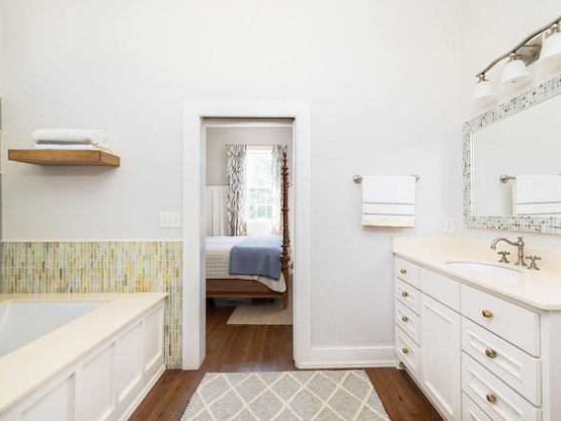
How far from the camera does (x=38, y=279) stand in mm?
1990

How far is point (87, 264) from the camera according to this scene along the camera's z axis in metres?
1.99

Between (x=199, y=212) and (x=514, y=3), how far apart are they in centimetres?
241

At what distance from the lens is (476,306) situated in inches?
45.0

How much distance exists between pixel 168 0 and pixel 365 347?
296 centimetres

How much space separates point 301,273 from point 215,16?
2008 mm

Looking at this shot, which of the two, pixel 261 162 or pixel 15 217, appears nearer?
pixel 15 217

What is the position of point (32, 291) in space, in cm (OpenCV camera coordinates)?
(-180, 58, 199)

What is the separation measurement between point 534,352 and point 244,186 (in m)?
4.93

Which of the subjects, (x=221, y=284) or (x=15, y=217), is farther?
(x=221, y=284)

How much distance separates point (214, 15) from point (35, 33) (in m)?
1.32

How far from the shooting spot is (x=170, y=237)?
6.55 ft

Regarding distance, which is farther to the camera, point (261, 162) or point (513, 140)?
point (261, 162)

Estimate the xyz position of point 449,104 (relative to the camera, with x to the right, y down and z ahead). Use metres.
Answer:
(1.30, -0.81, 2.00)

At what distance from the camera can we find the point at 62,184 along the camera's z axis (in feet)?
6.56

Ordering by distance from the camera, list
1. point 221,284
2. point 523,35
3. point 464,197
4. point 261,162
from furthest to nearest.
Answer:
point 261,162 > point 221,284 > point 464,197 > point 523,35

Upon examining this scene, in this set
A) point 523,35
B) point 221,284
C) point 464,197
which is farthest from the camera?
point 221,284

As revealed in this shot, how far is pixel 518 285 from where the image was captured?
3.39 ft

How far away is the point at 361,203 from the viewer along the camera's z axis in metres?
2.00

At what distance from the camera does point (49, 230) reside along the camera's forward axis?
2.00 m

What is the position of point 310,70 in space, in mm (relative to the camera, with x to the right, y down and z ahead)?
(229, -1049, 1999)

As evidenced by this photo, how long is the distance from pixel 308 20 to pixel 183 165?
143 centimetres

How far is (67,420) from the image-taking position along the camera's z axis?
1130 mm
